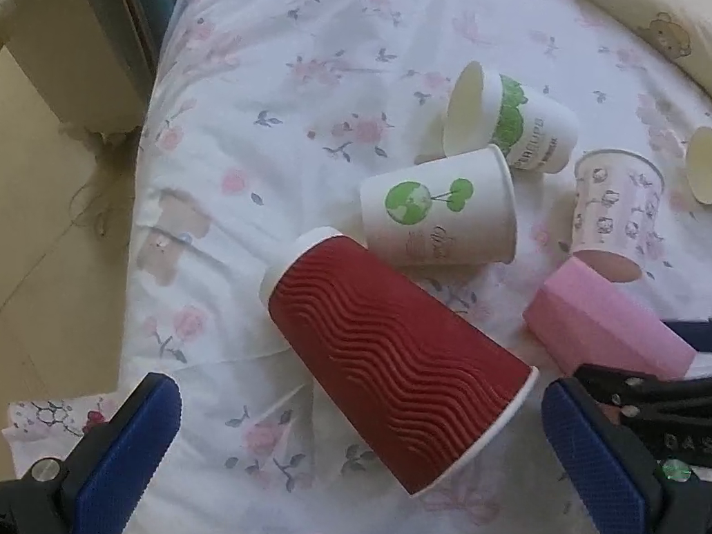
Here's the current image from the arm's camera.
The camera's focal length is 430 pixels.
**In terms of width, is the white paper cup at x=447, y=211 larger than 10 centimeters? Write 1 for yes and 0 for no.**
0

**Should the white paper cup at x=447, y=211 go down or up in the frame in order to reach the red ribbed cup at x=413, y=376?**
Down

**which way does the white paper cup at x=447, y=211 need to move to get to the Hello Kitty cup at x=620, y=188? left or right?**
Right

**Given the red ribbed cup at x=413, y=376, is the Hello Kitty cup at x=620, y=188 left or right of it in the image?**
Right

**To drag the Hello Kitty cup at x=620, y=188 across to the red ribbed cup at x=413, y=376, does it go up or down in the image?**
Down

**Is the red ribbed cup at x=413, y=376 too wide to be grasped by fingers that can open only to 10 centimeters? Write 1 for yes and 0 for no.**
0

